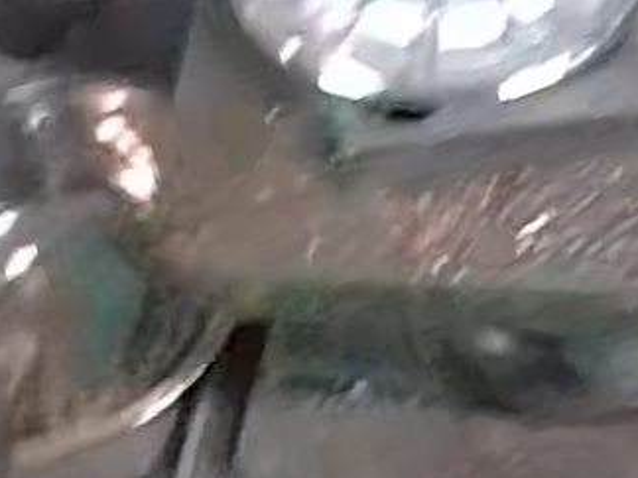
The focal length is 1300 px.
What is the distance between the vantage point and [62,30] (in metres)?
0.872

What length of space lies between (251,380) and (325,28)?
0.293m

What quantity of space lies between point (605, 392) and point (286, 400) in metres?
0.155

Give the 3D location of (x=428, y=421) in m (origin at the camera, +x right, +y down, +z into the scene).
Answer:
(0.052, 0.086, 0.614)

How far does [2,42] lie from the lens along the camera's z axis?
851 mm

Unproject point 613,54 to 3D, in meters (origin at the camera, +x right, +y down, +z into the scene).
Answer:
(0.091, -0.057, 0.394)

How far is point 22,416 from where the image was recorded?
71.5 cm

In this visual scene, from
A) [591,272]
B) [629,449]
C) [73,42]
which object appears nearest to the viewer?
[591,272]

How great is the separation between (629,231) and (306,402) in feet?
0.945

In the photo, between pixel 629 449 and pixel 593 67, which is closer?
pixel 593 67

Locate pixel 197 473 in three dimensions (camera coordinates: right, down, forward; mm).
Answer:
(-58, 113, 640)

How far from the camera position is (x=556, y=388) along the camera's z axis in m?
0.597

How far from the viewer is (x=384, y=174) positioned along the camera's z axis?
402mm

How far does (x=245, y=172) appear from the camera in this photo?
40.9 centimetres

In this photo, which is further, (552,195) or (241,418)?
(241,418)

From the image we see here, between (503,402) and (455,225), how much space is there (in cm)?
23.8

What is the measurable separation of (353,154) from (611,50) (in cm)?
8.6

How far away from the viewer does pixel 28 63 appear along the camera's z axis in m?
0.847

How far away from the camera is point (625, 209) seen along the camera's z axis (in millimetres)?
382

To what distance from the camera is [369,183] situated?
0.402 metres

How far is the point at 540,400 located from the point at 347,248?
0.238 metres

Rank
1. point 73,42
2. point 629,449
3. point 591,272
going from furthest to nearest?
1. point 73,42
2. point 629,449
3. point 591,272

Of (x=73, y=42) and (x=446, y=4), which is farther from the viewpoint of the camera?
(x=73, y=42)
